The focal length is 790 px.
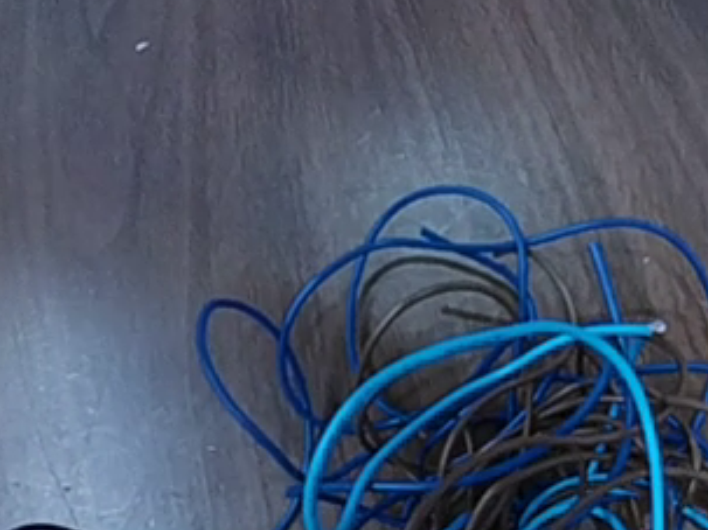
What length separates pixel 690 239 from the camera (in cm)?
19.6

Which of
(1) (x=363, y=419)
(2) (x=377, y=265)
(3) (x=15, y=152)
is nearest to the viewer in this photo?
(1) (x=363, y=419)

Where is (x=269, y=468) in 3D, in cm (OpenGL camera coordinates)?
(-2.2, -5.1, -19.6)

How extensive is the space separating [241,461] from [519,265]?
8.7 cm

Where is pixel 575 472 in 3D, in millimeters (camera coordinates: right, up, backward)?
(49, -46, -165)

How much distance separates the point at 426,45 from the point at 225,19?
7.1cm

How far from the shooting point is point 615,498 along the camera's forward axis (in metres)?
0.158

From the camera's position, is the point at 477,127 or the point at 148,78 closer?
the point at 477,127

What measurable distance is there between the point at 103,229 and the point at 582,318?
0.143 metres

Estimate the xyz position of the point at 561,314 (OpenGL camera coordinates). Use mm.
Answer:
(52, -12, -195)

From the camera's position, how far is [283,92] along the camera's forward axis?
0.242 m

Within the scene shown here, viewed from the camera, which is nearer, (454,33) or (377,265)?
(377,265)

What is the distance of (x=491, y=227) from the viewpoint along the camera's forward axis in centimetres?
20.9

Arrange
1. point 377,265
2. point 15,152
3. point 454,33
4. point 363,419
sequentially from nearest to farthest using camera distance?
point 363,419
point 377,265
point 454,33
point 15,152

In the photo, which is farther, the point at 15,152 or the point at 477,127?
the point at 15,152

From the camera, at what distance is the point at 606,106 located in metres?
0.217

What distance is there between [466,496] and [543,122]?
10.8 centimetres

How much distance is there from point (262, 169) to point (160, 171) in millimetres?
34

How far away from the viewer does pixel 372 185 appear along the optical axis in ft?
0.727

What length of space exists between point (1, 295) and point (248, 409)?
0.096 m

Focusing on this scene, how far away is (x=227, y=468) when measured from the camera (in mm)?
199

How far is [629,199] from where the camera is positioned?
204 mm

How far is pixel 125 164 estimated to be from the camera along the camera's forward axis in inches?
9.63
